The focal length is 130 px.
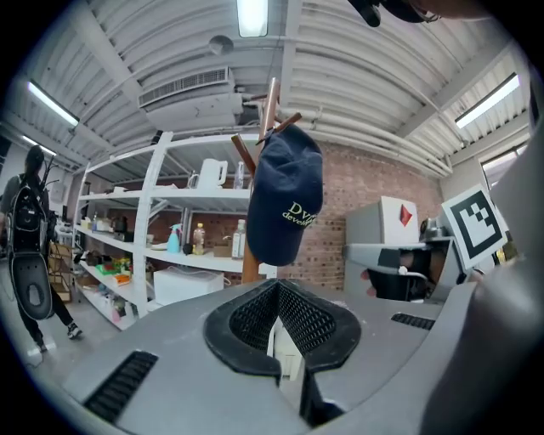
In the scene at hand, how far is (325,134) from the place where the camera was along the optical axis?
1.363m

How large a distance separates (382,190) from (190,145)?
226.9 centimetres

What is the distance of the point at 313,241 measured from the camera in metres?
1.357

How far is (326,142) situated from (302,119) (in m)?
0.515

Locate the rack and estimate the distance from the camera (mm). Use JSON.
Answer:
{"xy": [269, 100], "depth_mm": 304}

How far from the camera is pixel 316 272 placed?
1304mm

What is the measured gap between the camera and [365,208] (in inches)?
39.92

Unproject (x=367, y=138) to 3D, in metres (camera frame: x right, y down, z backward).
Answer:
(1.209, -1.018, -1.309)

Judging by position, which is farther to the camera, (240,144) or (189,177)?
(189,177)

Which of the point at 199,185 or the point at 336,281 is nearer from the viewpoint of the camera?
the point at 199,185

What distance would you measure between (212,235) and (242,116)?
5.133 ft

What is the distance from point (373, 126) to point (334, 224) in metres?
1.715

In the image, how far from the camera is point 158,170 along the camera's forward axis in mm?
767

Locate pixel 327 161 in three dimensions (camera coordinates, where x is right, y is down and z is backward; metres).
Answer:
(0.685, -0.725, -1.523)

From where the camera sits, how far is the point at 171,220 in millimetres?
1290

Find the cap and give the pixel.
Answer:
(286, 197)

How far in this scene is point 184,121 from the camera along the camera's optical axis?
4.038 ft

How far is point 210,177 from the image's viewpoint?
80.2 cm

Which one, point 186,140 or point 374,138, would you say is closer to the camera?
point 186,140
